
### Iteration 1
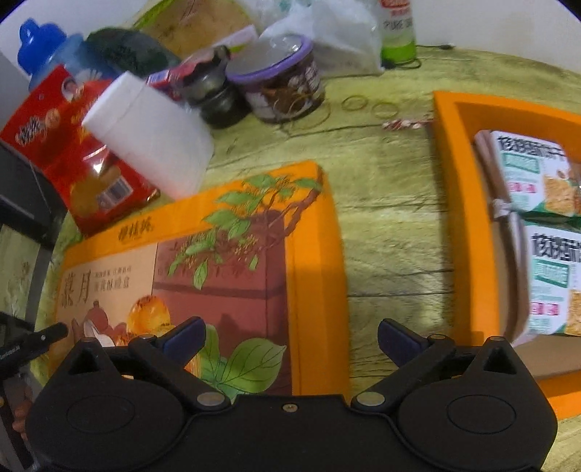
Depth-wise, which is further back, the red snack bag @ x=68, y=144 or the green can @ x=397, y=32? The red snack bag
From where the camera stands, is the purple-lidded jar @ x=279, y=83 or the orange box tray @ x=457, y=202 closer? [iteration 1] The orange box tray

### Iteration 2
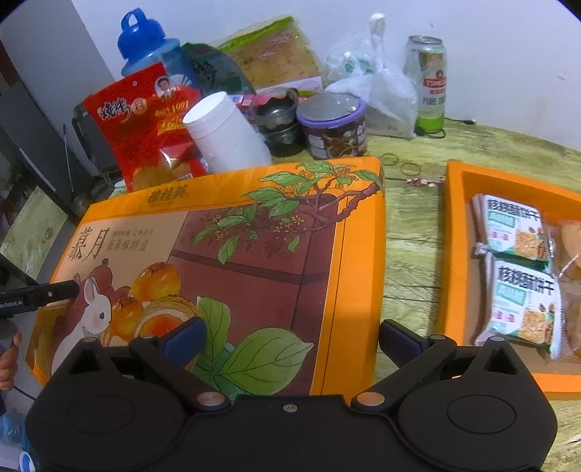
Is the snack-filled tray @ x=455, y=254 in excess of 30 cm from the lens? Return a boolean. False
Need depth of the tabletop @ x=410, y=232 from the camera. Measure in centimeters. 30.3 cm
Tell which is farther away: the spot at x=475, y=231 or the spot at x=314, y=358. The spot at x=475, y=231
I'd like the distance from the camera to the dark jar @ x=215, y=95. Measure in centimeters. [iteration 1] 29.0 cm
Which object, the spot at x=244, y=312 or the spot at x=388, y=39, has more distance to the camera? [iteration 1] The spot at x=388, y=39
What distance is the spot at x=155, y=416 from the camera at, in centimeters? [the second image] 4.6 cm
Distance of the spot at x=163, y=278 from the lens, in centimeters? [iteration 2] 16.8 cm
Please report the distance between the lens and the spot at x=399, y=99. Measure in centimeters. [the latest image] 33.0 cm
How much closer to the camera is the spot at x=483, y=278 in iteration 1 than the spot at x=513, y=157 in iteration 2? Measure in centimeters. 20.0 cm
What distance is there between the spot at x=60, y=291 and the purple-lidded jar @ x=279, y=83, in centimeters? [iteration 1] 41.6 cm
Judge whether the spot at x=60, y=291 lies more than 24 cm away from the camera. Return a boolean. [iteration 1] True
